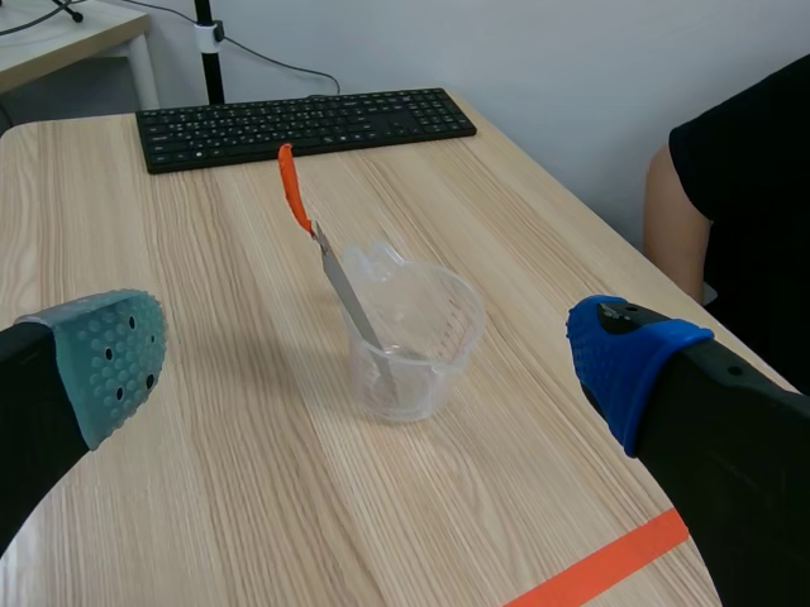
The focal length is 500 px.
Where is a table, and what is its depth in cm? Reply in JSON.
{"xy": [228, 506], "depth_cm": 30.9}
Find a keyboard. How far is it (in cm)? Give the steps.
Position in the image: (303, 124)
Opposite edges: (140, 143), (464, 113)
Size in pixels = sqrt((464 - 140)^2 + (143 - 113)^2) = 325 px
Physical size ≈ 41.2 cm
Depth = focal length * physical size / size in pixels = 500 * 41.2 / 325 = 63.4 cm
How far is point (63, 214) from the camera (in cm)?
47.3
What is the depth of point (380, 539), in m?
0.306
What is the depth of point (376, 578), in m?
0.290
